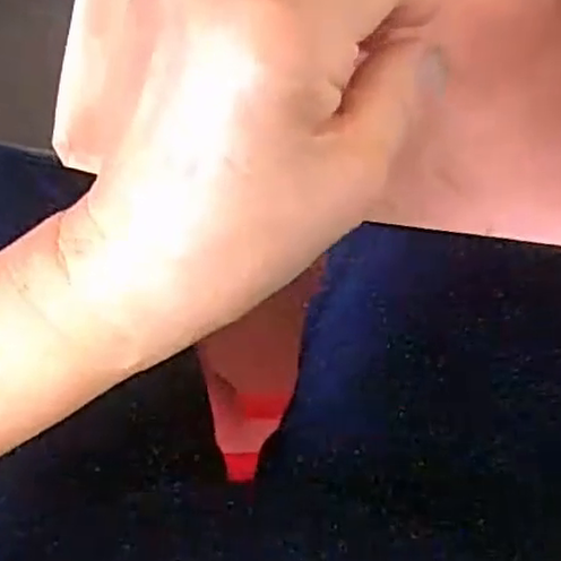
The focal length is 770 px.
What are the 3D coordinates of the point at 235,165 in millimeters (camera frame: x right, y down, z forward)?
(-10, -26, 176)

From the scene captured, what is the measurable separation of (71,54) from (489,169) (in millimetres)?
143

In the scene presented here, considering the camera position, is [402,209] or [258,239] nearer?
[258,239]

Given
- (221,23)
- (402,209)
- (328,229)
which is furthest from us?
(402,209)

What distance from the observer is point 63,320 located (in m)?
0.198

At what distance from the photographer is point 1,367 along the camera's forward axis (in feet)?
0.656

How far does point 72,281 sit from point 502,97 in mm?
155

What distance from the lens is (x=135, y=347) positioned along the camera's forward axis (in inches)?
7.90

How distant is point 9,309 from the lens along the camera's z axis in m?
0.201

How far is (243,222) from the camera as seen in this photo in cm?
18.3

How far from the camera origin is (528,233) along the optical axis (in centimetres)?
25.6

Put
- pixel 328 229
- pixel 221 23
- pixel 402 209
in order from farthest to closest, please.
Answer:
pixel 402 209 > pixel 328 229 > pixel 221 23

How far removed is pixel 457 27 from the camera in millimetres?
256

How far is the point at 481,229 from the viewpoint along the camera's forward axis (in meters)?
0.257

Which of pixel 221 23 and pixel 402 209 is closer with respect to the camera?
pixel 221 23

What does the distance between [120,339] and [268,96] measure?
0.075 metres

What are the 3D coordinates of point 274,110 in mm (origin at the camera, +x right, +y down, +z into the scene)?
(-1, -38, 169)

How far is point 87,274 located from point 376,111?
0.085m

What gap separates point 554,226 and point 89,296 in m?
0.154

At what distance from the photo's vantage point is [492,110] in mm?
258

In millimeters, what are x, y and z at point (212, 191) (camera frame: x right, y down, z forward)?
(-16, -21, 180)

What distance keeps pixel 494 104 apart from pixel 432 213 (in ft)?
0.138

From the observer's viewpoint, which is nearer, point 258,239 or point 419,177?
point 258,239
